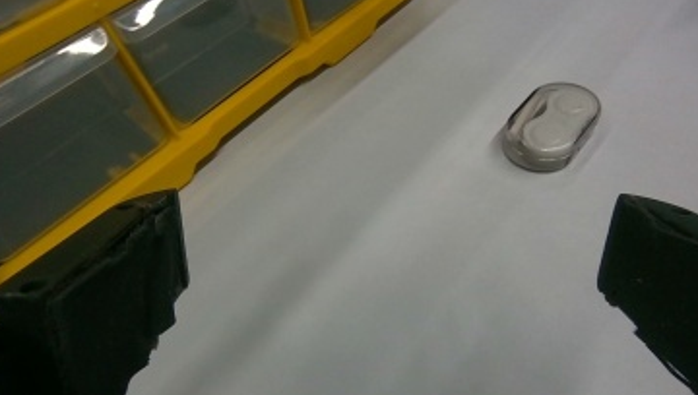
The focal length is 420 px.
Question: The organizer at (235, 122): more than 20 inches from the lens or not? Return a boolean.
Answer: false

Question: Is the point at (227, 324) nearer to the point the photo was taken from than the point at (264, 26)? Return a boolean.
Answer: true

Question: What is the depth value of the point at (272, 82)? Round it. Write numbers in words.
Answer: twelve inches

Question: Report the point-to-point distance between the point at (206, 97) and the organizer at (235, 122). Round it. Write numbers in words.
Answer: one inch

Question: camera to the point at (631, 33) distance pls
Round it. Write numbers in words.
Answer: twelve inches

Question: From where the camera is, is the point at (541, 0) the more distant one compared to the point at (16, 18)? Return a boolean.
Answer: true

Question: How far is the point at (206, 97) from where the picture was taken? Round it. Write numbers in words.
Answer: eleven inches

